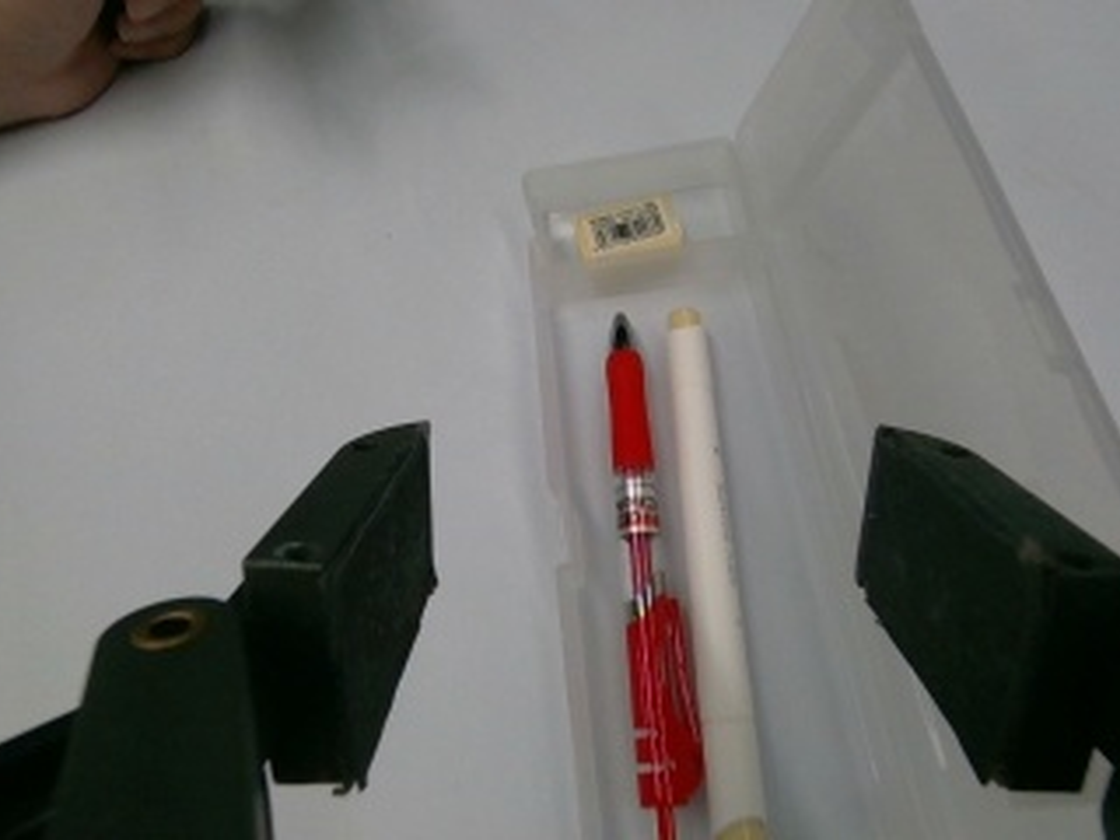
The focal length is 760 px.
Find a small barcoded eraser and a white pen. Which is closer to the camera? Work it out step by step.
Small barcoded eraser: pixel (631, 229), depth ≈ 25.2 cm
White pen: pixel (719, 659), depth ≈ 19.2 cm
Depths: 19.2 < 25.2
Closer to the camera: white pen
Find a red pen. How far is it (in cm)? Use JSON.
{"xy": [663, 701], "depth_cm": 18.7}
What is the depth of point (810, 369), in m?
0.232
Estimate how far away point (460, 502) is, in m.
0.228
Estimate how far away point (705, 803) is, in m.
0.184
